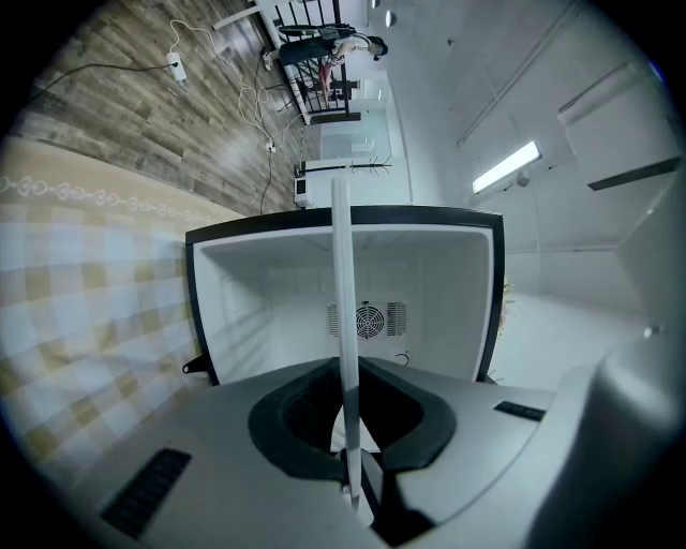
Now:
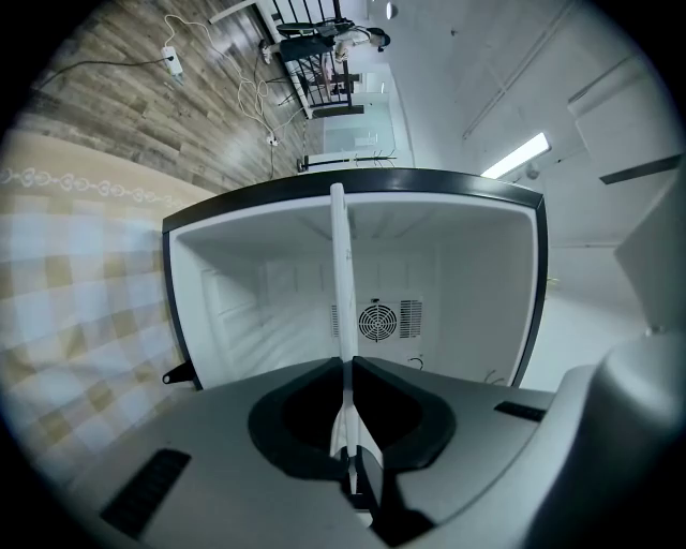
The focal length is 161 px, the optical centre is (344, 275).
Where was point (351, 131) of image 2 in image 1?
[347, 137]
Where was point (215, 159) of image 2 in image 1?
[216, 165]
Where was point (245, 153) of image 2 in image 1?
[245, 160]
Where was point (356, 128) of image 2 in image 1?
[353, 134]
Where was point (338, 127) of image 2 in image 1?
[335, 133]
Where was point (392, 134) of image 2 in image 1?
[388, 141]
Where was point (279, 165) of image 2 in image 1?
[277, 171]
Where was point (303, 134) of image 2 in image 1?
[301, 140]
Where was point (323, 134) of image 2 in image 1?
[320, 140]
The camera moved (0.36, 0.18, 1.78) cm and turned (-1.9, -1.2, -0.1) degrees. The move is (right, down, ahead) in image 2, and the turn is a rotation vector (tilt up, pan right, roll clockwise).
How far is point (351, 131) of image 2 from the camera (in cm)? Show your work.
Match in image 1: (347, 137)
Lens distortion: too large to triangulate
Estimated depth ≈ 278.6 cm
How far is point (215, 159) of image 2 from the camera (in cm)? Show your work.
Match in image 1: (216, 165)
Lens distortion: too large to triangulate
Estimated depth ≈ 93.0 cm
